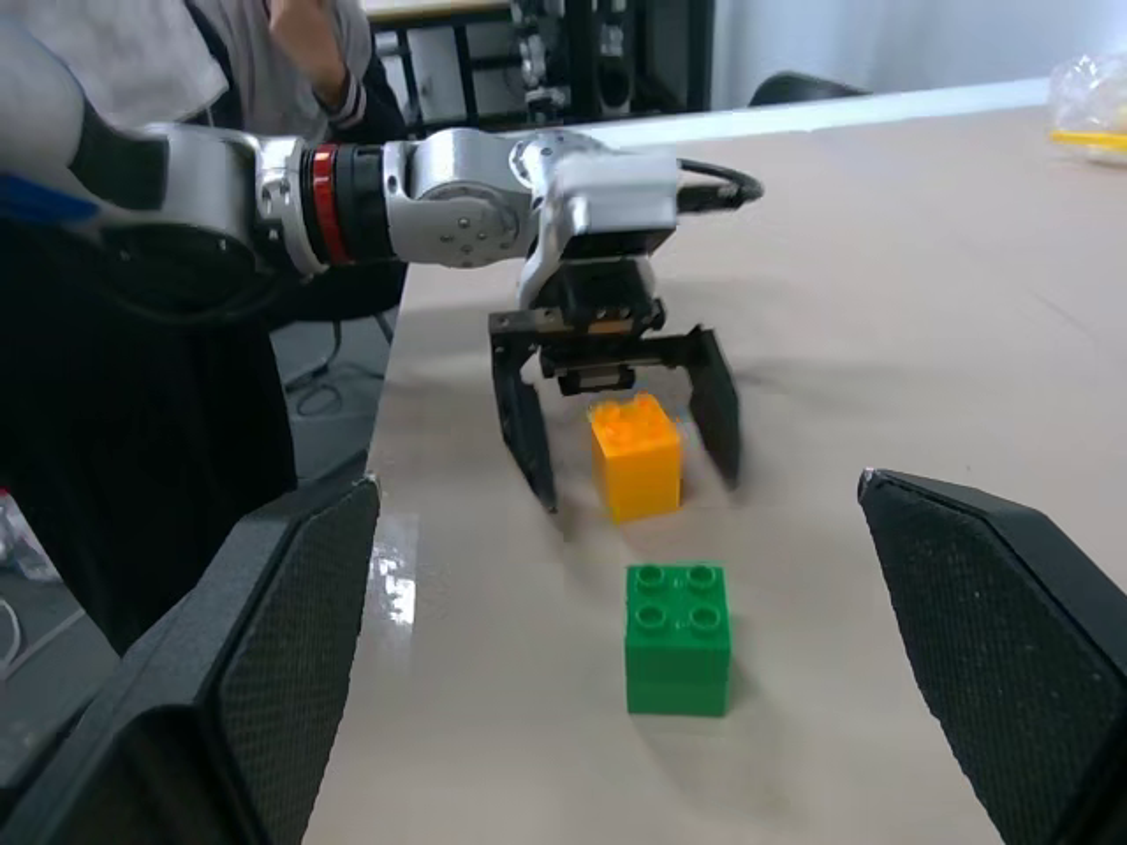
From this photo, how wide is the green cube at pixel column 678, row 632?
3.0 cm.
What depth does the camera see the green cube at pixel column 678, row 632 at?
20.2 cm.
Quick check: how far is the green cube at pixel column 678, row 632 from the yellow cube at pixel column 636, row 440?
8.6 cm.
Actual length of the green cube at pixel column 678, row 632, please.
4.6 cm.
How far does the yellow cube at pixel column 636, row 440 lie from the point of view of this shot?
26.9 cm.
